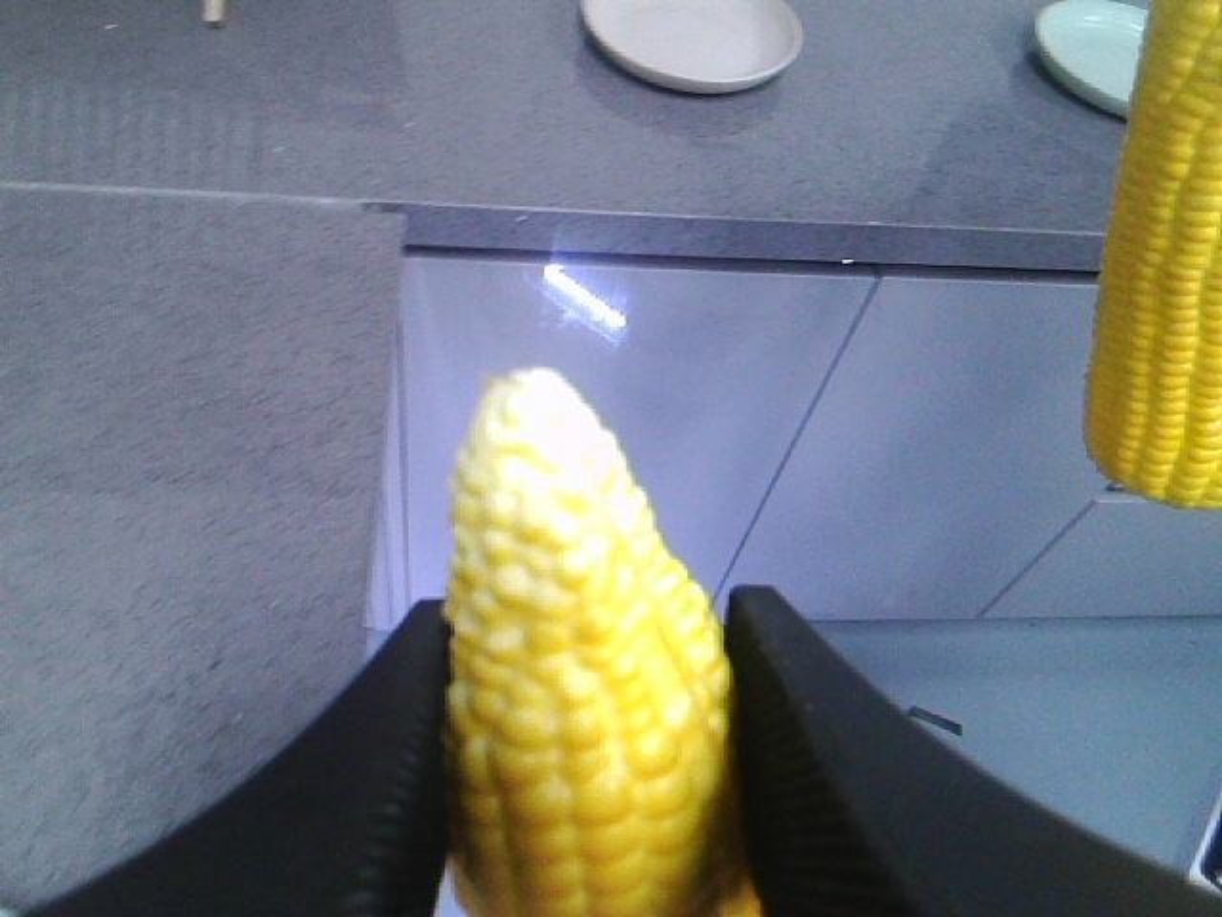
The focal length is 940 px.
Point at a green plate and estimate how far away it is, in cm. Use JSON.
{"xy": [1093, 48], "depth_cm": 100.3}
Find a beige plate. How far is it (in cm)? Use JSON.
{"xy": [692, 39], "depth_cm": 92.1}
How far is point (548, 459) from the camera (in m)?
0.100
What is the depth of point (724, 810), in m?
0.101
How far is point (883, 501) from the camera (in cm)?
123.8
